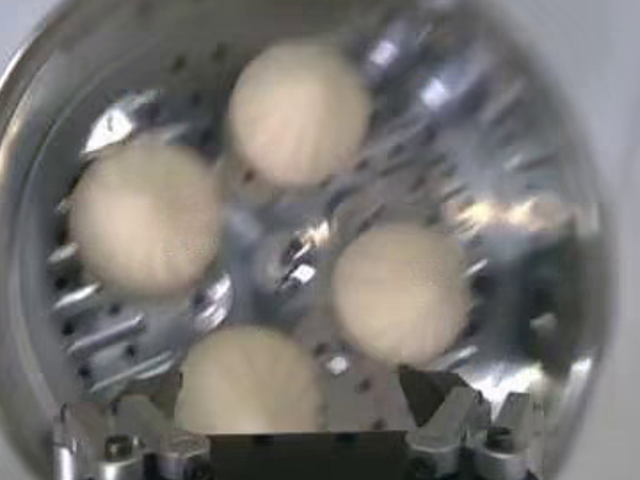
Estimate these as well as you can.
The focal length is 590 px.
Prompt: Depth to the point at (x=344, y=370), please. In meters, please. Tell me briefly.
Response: The camera sees the point at (x=344, y=370) at a depth of 0.319 m.

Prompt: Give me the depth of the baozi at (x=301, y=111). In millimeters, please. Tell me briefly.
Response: The distance between the lens and the baozi at (x=301, y=111) is 292 mm.

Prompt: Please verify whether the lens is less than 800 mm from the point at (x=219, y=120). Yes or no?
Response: Yes

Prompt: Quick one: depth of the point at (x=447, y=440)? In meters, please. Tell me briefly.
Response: Seen from the camera, the point at (x=447, y=440) lies at a depth of 0.154 m.

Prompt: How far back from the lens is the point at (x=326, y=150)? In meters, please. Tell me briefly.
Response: Relative to the camera, the point at (x=326, y=150) sits at a depth of 0.298 m.

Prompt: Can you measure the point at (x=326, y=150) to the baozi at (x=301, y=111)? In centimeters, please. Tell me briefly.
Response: A string stretched from the point at (x=326, y=150) to the baozi at (x=301, y=111) would measure 2.3 cm.

